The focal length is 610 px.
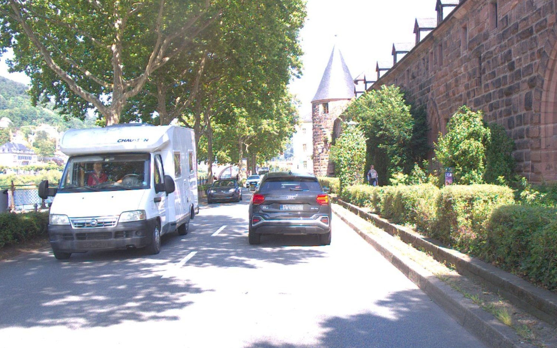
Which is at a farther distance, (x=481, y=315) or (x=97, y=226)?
(x=97, y=226)

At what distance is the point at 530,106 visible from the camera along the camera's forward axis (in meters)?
21.4

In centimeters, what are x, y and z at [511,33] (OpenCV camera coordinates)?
(900, -517, 2316)

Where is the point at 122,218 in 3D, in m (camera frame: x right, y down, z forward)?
(-2.95, 0.80, 11.60)

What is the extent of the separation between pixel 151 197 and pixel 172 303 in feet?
16.3

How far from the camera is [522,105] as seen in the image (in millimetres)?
22160

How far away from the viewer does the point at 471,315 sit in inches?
240

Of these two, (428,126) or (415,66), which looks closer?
(428,126)

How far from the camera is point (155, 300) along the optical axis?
7.43 m

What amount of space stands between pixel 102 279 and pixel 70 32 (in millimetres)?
27450

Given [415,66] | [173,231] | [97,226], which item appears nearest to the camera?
[97,226]

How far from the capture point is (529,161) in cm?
2183

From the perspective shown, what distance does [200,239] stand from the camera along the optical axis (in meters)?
14.3

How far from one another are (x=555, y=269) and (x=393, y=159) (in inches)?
1214

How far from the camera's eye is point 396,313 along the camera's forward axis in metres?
6.73

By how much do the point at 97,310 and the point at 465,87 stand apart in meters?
25.1

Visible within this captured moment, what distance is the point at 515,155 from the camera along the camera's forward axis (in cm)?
2307

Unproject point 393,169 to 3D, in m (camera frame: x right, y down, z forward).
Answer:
(6.89, -0.26, 36.28)

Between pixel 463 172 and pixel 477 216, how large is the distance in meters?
17.1

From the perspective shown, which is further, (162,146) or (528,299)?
(162,146)

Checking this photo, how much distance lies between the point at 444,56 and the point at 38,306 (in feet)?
93.6

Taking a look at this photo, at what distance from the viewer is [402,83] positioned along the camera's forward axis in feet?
141

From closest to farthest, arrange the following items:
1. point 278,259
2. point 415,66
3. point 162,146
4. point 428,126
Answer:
point 278,259 → point 162,146 → point 428,126 → point 415,66
